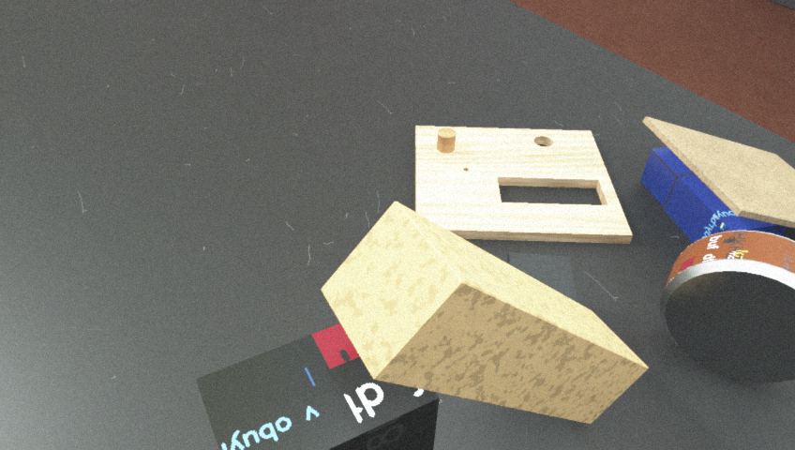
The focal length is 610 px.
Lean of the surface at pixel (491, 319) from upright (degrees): 0°
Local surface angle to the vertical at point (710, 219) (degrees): 0°
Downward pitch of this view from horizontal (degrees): 41°
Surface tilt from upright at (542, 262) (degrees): 90°
